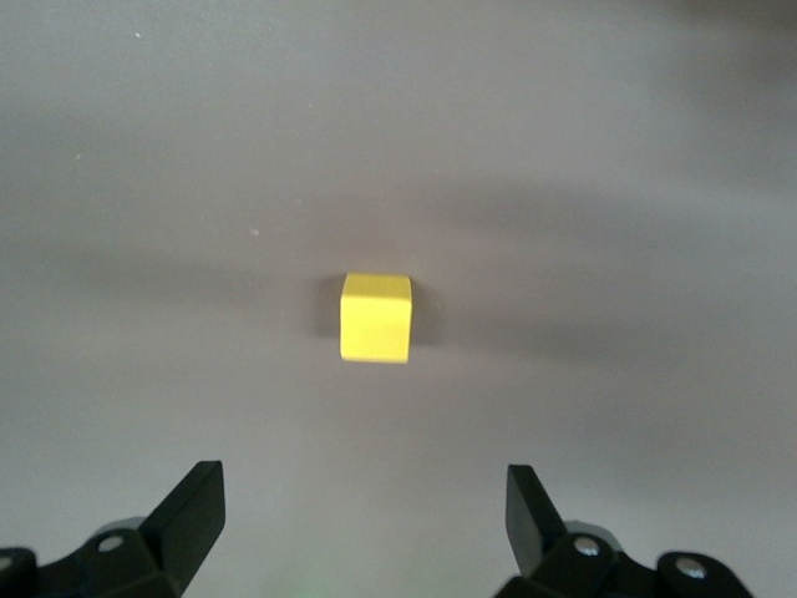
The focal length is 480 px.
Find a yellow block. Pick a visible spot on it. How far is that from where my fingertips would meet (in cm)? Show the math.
Where the fingertips would meet: pixel (369, 476), depth ≈ 16.4 cm
Yellow block: pixel (375, 299), depth ≈ 33.8 cm
Ahead = object depth - fingertip depth = 33.8 - 16.4 = 17.4 cm
Right of the fingertips ≈ -0.7 cm
Down from the fingertips ≈ -6.1 cm
Straight-line distance = sqrt(ahead^2 + right^2 + down^2) = sqrt(17.4^2 + (-0.7)^2 + (-6.1)^2) = 18.5 cm
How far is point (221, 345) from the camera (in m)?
0.408
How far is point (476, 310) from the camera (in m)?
0.397
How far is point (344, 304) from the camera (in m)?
0.338
